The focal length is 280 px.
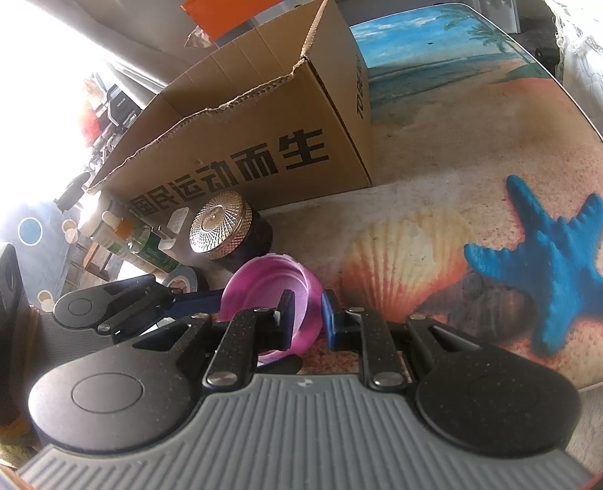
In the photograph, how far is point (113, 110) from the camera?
1.355 metres

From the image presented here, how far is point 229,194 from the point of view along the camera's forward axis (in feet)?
0.723

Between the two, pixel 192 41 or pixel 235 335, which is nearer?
pixel 235 335

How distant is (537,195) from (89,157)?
2316 mm

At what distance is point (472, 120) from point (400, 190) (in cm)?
9.8

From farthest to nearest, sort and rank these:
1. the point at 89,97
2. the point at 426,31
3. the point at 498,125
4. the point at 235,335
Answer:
1. the point at 89,97
2. the point at 426,31
3. the point at 498,125
4. the point at 235,335

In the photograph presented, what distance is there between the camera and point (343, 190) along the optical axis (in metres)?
0.222

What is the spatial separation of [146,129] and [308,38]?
0.321 m

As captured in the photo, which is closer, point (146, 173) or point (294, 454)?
point (294, 454)

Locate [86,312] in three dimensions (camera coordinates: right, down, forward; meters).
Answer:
(-0.140, 0.052, 0.134)

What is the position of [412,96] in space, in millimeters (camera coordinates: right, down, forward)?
(107, -136, 249)

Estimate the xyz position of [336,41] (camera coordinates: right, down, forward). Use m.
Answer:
(0.026, -0.161, 0.201)

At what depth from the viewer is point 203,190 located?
9.48 inches

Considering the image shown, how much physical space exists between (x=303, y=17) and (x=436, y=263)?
307 millimetres

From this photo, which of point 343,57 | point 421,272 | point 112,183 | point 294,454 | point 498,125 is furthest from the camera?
point 112,183

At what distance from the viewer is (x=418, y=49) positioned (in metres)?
0.295

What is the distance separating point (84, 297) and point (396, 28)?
0.534 metres

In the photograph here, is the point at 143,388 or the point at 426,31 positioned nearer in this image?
the point at 143,388

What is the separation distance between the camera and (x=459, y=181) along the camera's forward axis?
178 millimetres

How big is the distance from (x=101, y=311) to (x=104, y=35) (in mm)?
1444

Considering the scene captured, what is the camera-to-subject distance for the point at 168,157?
20.4cm

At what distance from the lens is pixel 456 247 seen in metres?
0.156

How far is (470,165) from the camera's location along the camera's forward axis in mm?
180
